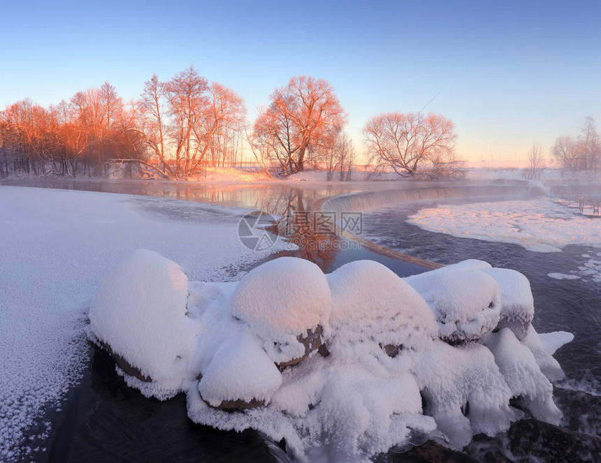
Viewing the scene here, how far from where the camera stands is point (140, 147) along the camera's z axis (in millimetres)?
26547

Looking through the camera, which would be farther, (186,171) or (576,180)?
(576,180)

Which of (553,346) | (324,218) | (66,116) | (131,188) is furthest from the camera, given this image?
(66,116)

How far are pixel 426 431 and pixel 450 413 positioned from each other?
26cm

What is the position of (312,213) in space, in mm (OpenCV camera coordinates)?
(368, -546, 10117)

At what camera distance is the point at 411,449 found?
1943 millimetres

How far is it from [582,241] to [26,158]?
3956cm

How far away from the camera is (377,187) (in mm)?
20984

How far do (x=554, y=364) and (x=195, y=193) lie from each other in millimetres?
14638

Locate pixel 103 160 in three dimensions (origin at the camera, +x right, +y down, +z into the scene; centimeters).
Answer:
(-1630, -589, 2778)

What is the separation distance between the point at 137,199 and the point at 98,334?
10130mm

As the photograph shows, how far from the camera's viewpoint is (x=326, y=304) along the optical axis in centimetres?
231

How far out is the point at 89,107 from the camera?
28.7m

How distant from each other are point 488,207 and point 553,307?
10762mm

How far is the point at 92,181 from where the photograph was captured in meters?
24.9

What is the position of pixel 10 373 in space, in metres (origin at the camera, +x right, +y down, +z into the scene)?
(-1.86, 0.91, 2.15)

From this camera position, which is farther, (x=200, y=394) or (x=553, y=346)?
(x=553, y=346)

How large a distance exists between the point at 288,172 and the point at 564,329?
84.4 feet

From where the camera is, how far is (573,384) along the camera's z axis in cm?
260

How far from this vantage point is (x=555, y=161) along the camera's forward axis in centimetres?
4203

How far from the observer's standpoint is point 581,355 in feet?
9.69

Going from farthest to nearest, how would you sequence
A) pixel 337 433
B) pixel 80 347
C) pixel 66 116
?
1. pixel 66 116
2. pixel 80 347
3. pixel 337 433

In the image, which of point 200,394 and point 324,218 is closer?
point 200,394
